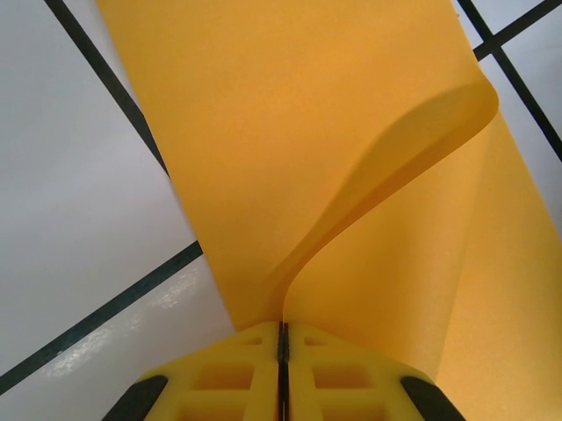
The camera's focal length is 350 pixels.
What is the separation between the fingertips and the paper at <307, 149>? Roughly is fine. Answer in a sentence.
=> Distance is 5 cm.
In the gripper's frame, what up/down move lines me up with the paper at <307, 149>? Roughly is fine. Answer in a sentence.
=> Move 4 cm up.
